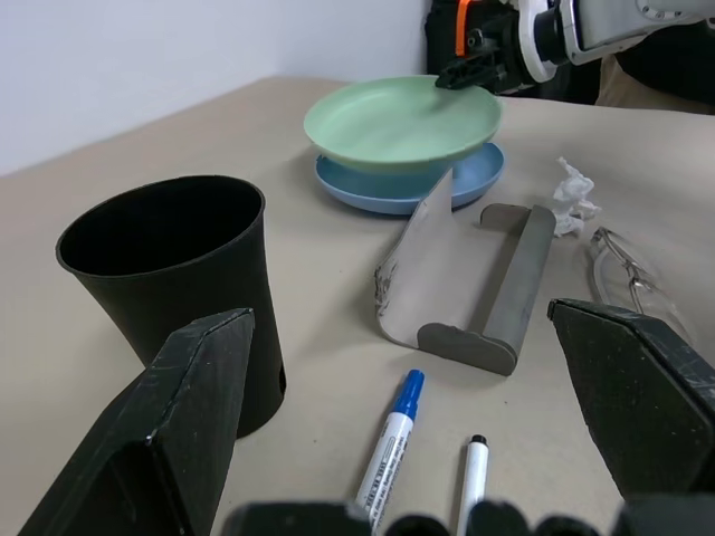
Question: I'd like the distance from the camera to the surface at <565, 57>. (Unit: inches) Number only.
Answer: 14.9

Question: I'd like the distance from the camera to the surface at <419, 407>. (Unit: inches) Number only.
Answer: 9.4

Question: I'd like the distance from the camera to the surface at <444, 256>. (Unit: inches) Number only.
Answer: 13.2

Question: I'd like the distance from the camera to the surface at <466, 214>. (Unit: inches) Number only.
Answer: 15.1

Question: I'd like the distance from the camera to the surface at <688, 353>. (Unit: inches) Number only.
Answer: 2.7

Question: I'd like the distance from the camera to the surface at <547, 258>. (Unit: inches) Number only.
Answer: 13.1

